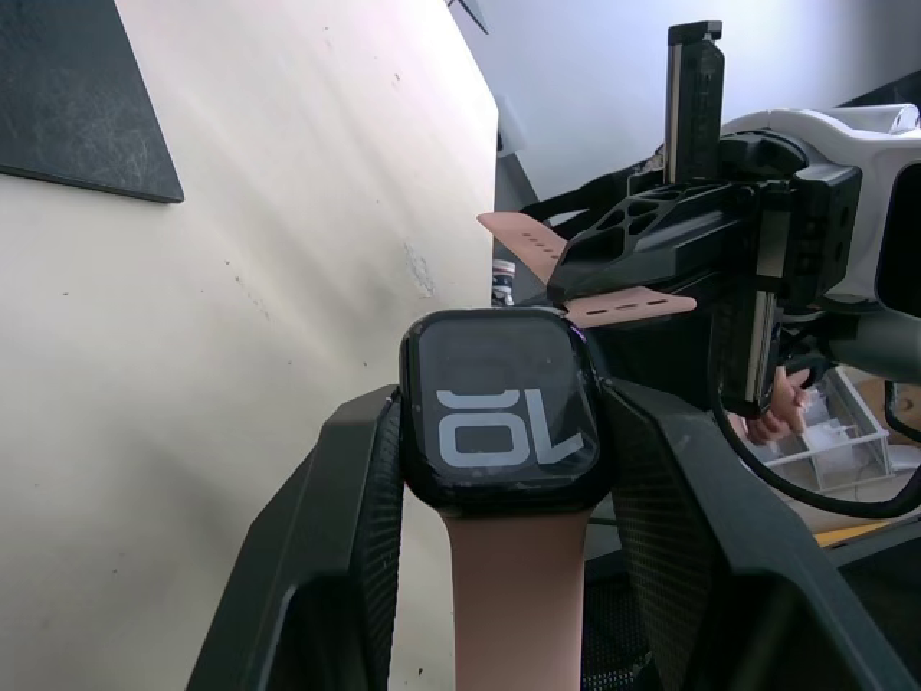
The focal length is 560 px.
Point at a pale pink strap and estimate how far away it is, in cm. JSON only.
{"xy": [515, 567], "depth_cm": 9.1}
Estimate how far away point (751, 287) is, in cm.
16.1
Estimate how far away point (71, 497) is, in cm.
9.2
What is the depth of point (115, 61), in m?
0.13
